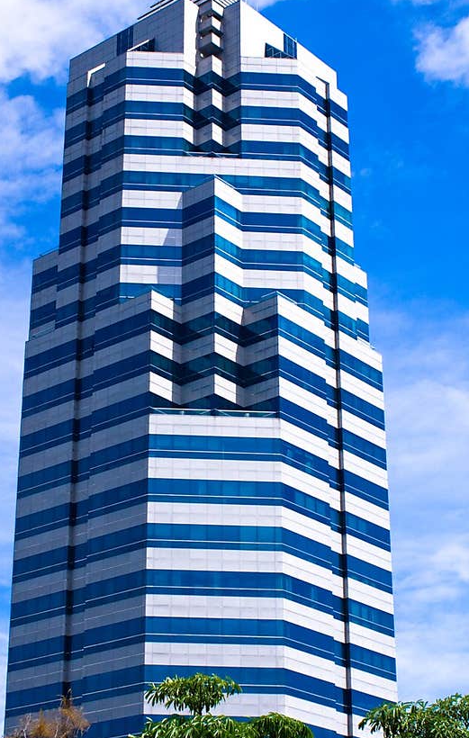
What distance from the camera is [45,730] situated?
207 feet

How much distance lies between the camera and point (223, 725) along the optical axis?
42.1 meters

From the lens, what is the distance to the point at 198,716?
141 ft

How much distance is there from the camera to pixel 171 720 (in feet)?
143

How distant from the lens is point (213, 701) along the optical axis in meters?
44.7

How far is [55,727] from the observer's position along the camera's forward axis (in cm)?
6698

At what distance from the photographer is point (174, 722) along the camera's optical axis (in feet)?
142

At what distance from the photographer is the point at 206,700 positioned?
44.5m

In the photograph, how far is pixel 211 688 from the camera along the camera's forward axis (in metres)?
44.8

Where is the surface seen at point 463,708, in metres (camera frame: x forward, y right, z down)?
(49.83, 9.36, 13.97)
